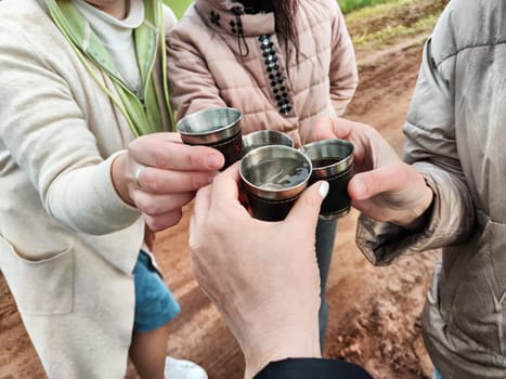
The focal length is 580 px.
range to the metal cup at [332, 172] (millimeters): 421
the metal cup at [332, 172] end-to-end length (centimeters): 6
